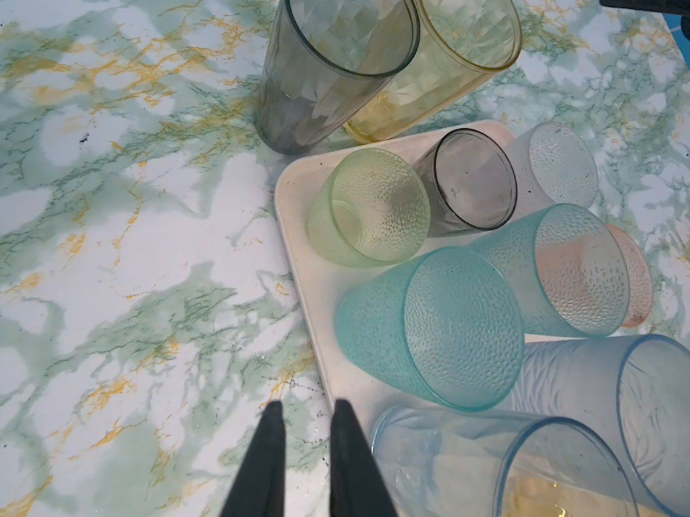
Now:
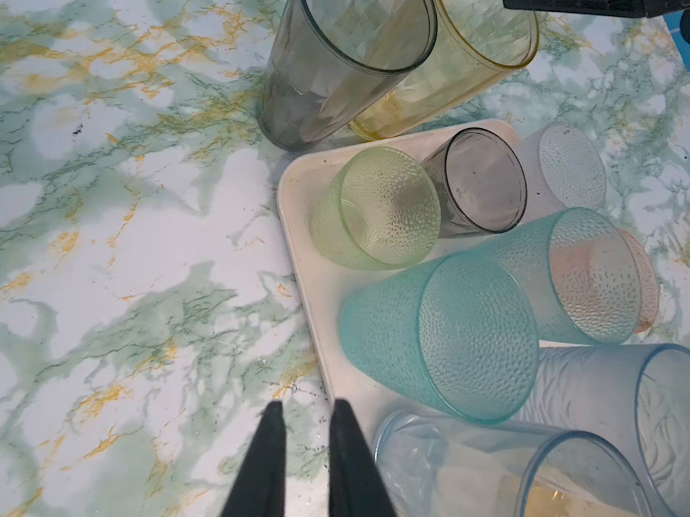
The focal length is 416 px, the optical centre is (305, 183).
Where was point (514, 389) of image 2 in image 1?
[499, 379]
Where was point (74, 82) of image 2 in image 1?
[81, 93]
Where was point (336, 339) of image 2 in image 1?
[332, 335]
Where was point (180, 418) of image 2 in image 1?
[182, 411]
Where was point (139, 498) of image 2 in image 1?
[143, 487]
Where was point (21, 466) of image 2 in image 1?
[32, 455]
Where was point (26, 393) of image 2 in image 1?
[37, 386]
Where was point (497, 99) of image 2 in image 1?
[493, 101]
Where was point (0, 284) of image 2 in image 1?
[13, 284]
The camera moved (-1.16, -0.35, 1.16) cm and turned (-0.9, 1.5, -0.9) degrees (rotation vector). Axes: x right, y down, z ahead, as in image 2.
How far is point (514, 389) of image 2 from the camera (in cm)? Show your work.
Match in image 1: (499, 379)
Lens distortion: small, but non-square pixels can throw off triangulation
Depth by eye ≈ 21.2 cm
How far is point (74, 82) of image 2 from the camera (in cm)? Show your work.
Match in image 1: (81, 93)
Lens distortion: small
Without the rotation = (81, 93) rotated by (0.9, -1.5, 0.9) degrees = (67, 81)
Parallax in x = 67 − 74 = -7 px, too small to triangulate
Depth by eye ≈ 29.1 cm
